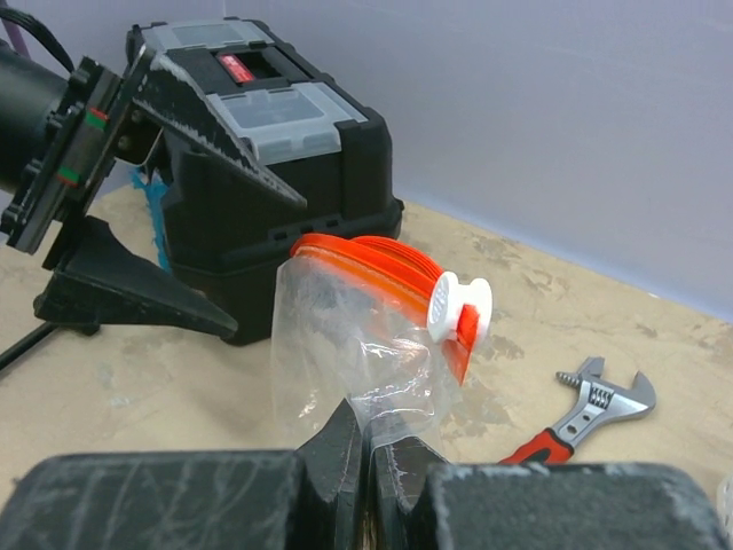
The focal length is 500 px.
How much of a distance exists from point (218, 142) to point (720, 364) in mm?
535

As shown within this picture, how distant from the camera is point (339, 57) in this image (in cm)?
70.2

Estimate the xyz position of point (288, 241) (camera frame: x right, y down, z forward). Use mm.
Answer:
(-67, -29, 430)

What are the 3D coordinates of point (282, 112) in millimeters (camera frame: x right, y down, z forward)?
(-72, -139, 429)

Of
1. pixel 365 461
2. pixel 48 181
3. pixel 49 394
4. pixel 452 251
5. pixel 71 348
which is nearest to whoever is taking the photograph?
pixel 365 461

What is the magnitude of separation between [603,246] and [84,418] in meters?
0.587

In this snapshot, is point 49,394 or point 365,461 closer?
point 365,461

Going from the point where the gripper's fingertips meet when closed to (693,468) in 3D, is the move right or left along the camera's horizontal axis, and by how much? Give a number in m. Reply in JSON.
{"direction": "right", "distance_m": 0.275}

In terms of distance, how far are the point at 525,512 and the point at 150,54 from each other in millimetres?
209

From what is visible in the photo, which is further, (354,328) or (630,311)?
(630,311)

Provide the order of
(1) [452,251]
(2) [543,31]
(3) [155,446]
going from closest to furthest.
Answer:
1. (3) [155,446]
2. (2) [543,31]
3. (1) [452,251]

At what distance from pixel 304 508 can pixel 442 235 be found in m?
0.637

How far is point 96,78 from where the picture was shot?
0.191 meters

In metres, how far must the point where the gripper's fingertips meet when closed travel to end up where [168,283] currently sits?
0.140

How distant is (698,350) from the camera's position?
51.3 centimetres

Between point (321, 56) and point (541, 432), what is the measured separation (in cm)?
58.1

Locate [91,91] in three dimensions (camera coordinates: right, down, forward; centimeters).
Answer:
(-10.6, -7.1, 19.2)

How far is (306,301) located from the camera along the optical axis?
0.157 meters

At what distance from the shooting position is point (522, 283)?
587 mm

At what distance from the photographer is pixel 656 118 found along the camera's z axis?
19.91 inches

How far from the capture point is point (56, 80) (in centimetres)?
21.3

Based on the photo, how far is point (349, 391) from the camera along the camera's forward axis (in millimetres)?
125

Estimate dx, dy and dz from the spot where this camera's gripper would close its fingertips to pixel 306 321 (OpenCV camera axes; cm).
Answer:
(-1.9, -2.3, 0.9)

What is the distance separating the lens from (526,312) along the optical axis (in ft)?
1.802

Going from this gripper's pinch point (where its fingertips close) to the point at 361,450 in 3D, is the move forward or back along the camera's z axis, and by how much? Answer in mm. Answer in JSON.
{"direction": "back", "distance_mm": 52}

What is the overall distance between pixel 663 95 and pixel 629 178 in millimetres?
92

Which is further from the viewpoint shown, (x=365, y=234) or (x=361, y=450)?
(x=365, y=234)
